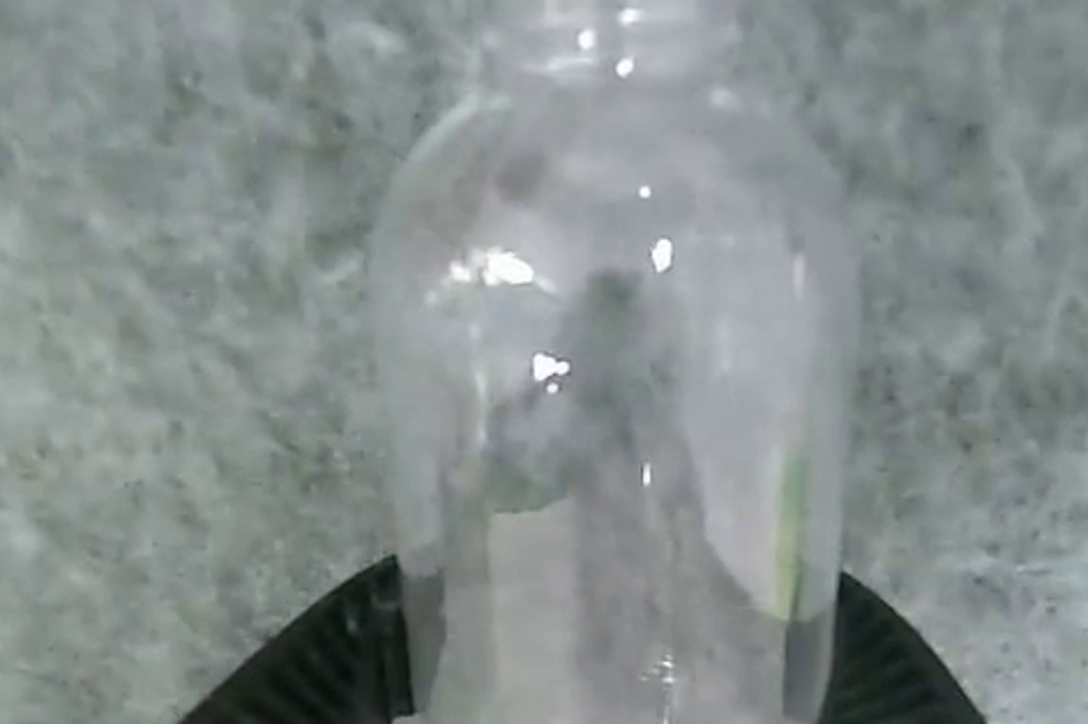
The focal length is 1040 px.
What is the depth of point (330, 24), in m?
0.104
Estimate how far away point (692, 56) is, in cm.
10.0
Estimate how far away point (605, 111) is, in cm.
10.1
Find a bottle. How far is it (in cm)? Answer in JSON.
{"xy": [612, 270], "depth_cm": 10.5}
